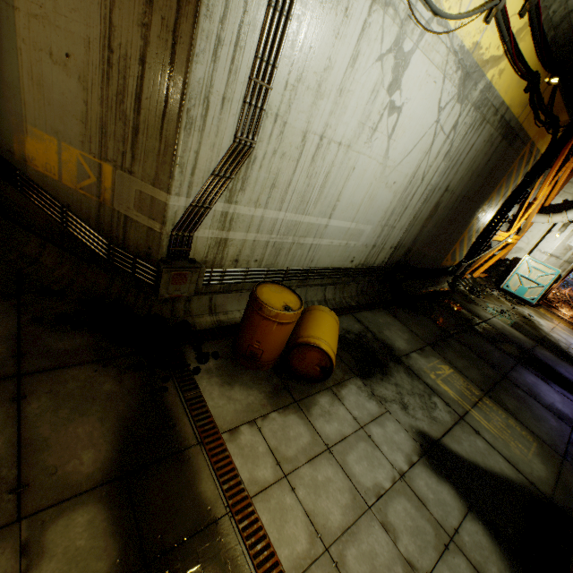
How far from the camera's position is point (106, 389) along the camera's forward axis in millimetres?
3387

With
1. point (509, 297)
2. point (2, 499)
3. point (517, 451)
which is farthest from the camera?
point (509, 297)

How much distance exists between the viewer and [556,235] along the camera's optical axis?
13.6 m

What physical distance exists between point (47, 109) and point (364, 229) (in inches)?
221

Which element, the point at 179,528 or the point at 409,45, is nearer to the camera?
the point at 179,528

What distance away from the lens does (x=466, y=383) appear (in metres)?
6.32

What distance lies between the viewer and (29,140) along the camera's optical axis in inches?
154

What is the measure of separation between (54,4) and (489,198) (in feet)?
36.3

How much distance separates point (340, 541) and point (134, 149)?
495cm

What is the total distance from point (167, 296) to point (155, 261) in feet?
1.78

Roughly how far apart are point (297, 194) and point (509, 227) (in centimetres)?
1304

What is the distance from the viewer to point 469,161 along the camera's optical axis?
7.22 m

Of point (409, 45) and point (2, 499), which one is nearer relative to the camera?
point (2, 499)

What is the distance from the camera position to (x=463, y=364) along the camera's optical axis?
22.9ft

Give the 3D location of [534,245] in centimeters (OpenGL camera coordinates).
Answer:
(1268, 209, -1468)

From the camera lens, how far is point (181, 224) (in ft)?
12.6

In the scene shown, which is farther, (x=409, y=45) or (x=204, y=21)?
(x=409, y=45)

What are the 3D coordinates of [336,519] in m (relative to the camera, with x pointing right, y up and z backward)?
(0.54, -2.54, -3.12)

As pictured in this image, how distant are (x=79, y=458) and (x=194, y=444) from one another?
108 centimetres

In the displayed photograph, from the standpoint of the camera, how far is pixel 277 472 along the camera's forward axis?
331 cm

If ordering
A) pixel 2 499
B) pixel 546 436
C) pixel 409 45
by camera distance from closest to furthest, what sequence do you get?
pixel 2 499, pixel 409 45, pixel 546 436

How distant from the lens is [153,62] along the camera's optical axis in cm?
302

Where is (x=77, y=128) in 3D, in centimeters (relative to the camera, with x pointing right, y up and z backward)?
(-264, 199, -362)
